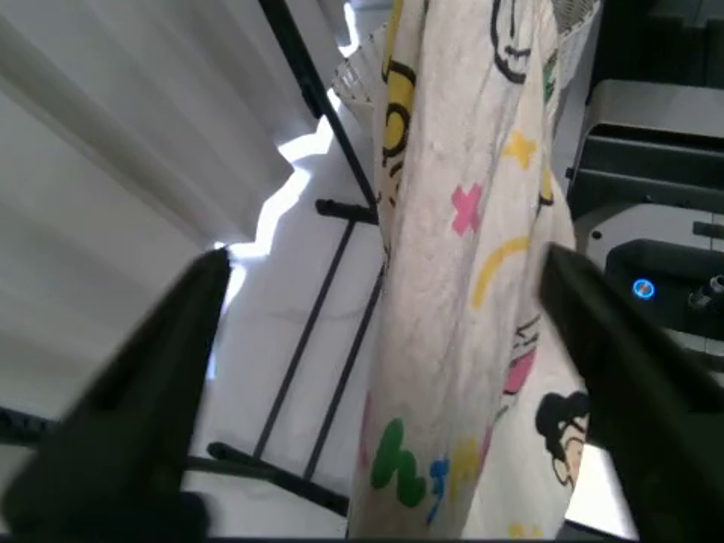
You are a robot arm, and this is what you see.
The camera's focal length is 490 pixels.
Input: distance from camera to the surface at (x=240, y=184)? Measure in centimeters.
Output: 133.2
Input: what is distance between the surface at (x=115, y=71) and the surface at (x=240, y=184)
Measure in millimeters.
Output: 440
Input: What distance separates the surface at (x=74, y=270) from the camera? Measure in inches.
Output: 38.7
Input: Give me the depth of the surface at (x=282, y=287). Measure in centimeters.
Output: 133.1
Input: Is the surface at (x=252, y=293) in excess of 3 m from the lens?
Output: no
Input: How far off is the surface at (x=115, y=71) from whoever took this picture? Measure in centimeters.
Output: 95.4
